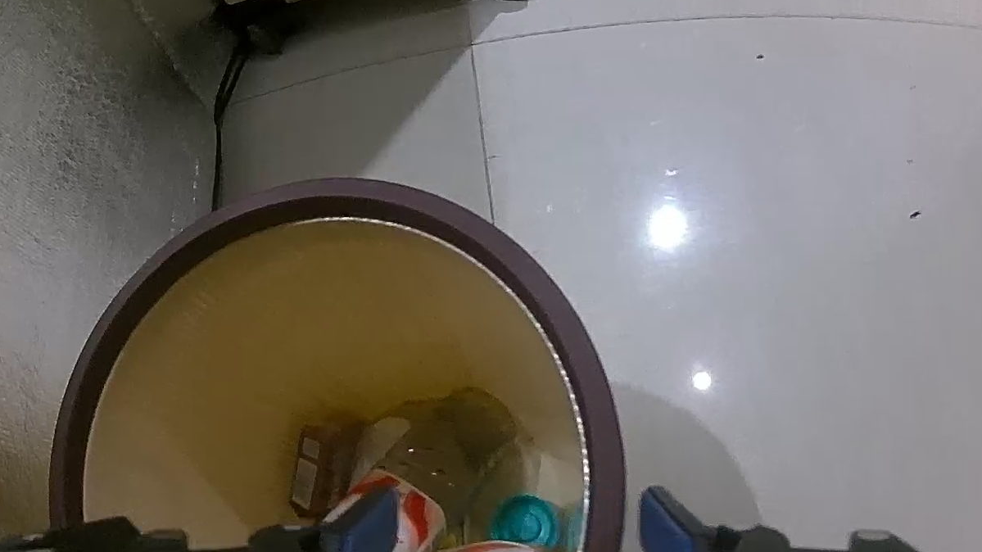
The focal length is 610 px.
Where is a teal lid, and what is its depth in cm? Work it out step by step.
Pixel: (525, 520)
Endpoints: (494, 514), (560, 525)
Size in pixels = sqrt((560 - 494)**2 + (525 - 514)**2) = 67 px
Physical size ~ 4.7 cm
Depth = focal length * physical size / size in pixels = 610 * 4.7 / 67 = 42.8 cm
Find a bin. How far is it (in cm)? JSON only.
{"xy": [306, 301], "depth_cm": 29.6}
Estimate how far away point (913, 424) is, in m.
0.432
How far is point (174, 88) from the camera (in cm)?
47.6
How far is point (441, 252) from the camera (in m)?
0.245
